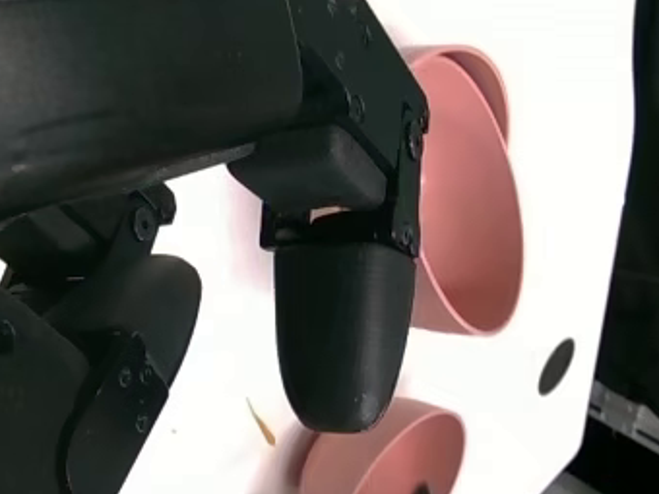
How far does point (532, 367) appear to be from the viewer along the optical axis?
66.6cm

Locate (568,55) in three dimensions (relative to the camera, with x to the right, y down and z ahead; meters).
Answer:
(0.154, -0.123, 0.509)

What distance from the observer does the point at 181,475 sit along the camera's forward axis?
0.38 meters

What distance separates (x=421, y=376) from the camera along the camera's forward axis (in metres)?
0.53

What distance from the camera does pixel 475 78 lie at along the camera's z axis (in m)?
0.39

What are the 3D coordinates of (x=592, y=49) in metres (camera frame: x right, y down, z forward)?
(0.175, -0.131, 0.530)

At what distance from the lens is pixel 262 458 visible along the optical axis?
425mm

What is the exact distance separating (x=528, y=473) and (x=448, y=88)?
21.12 inches

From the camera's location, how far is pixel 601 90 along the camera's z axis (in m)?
0.57

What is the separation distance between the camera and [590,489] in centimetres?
146.7

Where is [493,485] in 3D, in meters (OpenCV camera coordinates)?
(0.154, 0.225, 0.710)

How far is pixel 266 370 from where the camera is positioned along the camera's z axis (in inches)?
15.73

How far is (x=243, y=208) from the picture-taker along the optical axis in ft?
1.13
